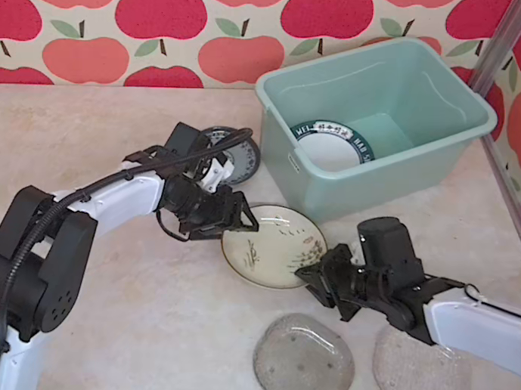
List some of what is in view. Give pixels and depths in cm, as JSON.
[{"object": "grey glass plate", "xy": [302, 364], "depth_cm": 86.7}]
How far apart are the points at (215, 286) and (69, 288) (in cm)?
43.3
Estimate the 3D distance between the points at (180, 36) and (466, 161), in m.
0.634
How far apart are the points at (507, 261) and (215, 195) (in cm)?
55.3
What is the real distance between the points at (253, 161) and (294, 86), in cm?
17.1
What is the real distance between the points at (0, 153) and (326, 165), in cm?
65.7
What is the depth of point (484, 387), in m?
0.833
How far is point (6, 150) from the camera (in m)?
1.137
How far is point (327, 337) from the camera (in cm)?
87.7
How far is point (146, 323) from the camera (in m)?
0.908
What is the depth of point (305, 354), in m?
0.873
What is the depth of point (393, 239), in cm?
72.1
